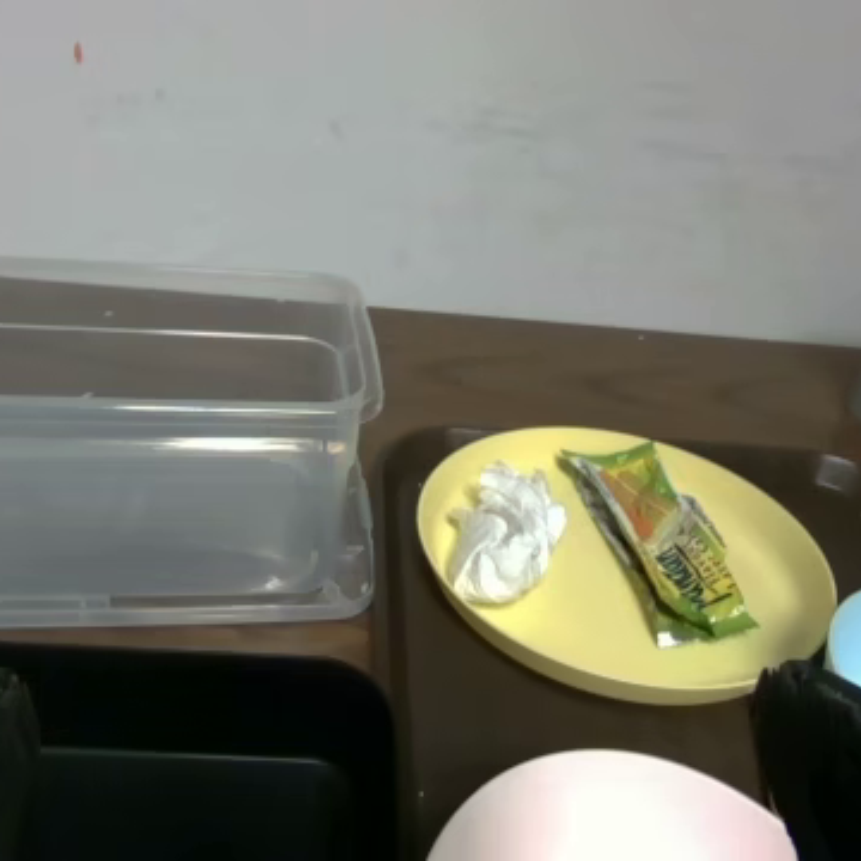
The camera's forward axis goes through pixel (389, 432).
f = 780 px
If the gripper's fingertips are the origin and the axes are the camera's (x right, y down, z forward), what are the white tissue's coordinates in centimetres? (5.7, 0.7, 25.4)
